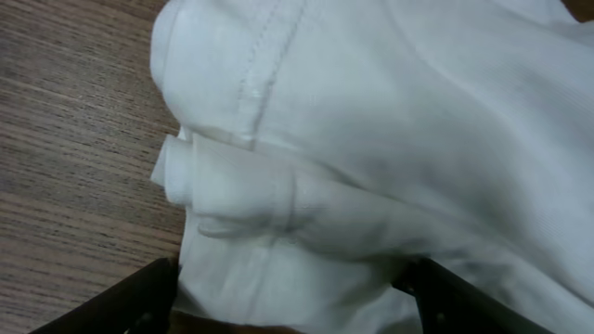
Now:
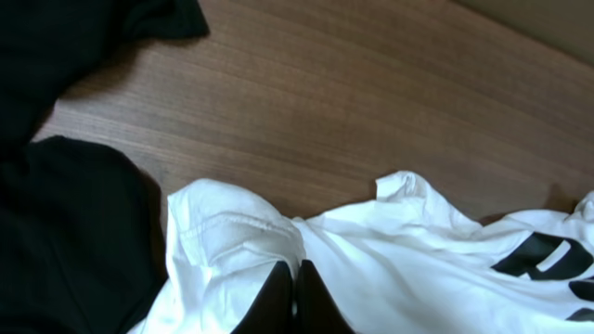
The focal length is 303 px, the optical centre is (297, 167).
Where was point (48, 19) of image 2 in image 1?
out of view
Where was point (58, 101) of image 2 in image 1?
out of view
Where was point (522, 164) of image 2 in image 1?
out of view
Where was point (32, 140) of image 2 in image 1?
out of view
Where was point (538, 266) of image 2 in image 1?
out of view
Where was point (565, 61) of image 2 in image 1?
out of view
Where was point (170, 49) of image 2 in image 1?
out of view
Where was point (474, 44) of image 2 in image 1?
out of view
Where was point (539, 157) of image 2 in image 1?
out of view
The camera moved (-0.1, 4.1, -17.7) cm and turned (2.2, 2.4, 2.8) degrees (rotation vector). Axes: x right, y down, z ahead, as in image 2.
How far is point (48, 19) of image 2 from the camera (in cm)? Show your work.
Same point in image 1: out of view, so can't triangulate
Depth by eye ≈ 22.9 cm
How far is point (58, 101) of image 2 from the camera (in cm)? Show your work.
Same point in image 1: out of view, so can't triangulate
Depth by eye ≈ 25.0 cm
